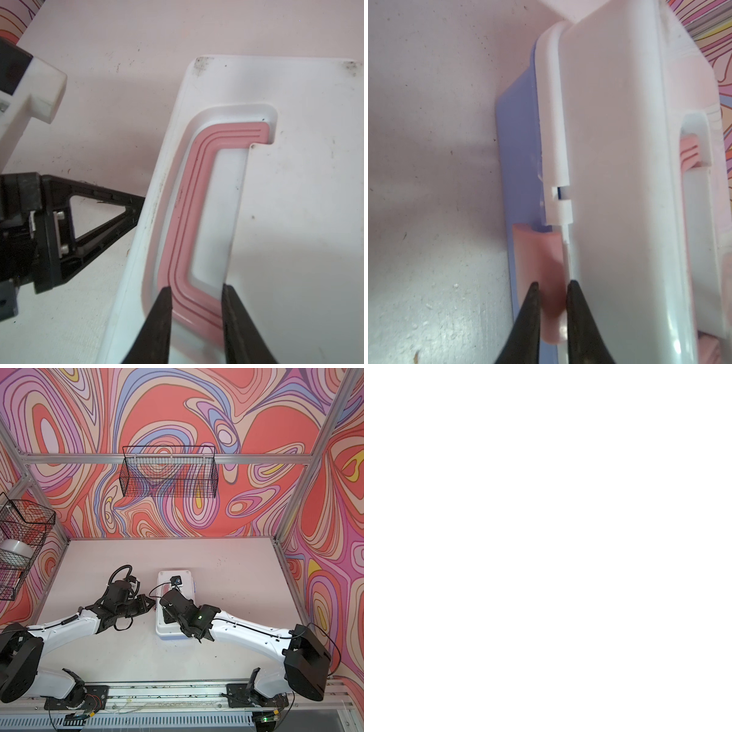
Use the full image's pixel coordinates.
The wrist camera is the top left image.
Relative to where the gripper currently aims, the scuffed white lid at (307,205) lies 6.8 cm right and 2.2 cm up.
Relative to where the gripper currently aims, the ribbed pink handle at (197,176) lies 0.4 cm right and 2.4 cm up.
